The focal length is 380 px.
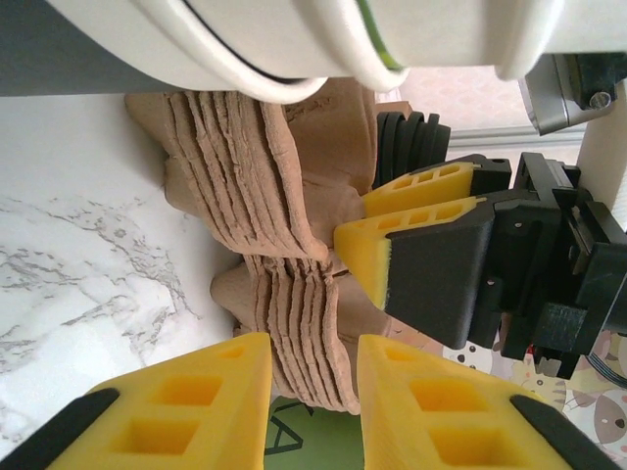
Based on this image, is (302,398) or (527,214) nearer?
(527,214)

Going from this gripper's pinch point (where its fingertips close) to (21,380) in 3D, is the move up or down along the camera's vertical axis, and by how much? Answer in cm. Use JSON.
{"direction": "down", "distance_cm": 2.0}

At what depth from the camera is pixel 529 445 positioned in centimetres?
5.2

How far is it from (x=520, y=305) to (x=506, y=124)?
814 millimetres

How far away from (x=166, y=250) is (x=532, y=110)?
16.6 centimetres

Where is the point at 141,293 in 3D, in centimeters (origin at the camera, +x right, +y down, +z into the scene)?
(-7.8, 2.7, 17.4)

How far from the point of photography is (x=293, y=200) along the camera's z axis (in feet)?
0.42

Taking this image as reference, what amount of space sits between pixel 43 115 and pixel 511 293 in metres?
0.18

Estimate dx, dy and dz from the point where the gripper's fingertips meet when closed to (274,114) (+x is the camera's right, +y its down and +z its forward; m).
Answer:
(-0.012, -0.065, 0.019)

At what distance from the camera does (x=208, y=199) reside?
0.14 m

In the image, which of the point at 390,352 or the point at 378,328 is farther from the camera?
the point at 378,328

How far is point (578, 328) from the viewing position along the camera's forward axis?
12.3cm

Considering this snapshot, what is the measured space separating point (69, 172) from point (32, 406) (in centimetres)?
8.3

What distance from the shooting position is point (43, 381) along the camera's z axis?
5.26 inches

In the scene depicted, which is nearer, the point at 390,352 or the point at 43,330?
the point at 390,352

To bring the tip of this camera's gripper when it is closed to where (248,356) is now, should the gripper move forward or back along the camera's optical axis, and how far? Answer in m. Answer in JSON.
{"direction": "back", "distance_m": 0.018}

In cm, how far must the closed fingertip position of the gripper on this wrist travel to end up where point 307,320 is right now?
7.9

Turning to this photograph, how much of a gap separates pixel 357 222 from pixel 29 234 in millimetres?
124

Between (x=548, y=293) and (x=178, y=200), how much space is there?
15.4 centimetres

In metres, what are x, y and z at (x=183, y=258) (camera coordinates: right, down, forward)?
(-0.067, 0.013, 0.198)

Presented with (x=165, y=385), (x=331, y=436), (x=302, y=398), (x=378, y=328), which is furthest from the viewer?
(x=378, y=328)

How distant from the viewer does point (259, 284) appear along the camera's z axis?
18.7 cm

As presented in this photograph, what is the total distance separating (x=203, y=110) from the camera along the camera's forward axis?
0.12 metres

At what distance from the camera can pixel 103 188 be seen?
6.05 inches

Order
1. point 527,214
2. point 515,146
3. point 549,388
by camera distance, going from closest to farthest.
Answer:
point 527,214, point 549,388, point 515,146

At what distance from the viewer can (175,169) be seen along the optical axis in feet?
0.56

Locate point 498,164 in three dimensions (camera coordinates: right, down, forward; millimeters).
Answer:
(88, -32, 180)
